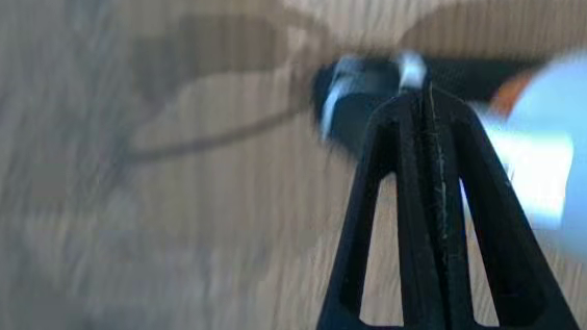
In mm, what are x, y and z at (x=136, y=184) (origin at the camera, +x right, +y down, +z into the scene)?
(-79, 9, 354)

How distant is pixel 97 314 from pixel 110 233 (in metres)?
0.05

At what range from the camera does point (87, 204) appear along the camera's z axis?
35.6cm

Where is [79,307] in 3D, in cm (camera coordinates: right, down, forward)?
(-11.5, 7.7, 38.1)

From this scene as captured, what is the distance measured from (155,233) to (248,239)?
0.05 meters

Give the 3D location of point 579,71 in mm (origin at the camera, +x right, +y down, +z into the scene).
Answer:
(101, -33, 226)

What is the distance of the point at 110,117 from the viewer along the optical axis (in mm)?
338

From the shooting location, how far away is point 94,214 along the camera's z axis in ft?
1.18

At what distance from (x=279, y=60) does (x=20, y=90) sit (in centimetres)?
12.2

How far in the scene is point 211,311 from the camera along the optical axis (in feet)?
1.28

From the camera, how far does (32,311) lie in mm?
378

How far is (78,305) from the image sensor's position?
380mm

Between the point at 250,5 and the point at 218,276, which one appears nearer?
the point at 250,5

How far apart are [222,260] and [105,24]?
14.0 centimetres

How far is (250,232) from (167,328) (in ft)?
0.25

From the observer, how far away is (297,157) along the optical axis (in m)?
0.36

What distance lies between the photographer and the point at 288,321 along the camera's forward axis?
0.40 metres

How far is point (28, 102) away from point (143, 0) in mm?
74

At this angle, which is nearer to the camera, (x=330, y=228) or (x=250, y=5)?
(x=250, y=5)

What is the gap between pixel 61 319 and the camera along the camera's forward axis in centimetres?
38.2
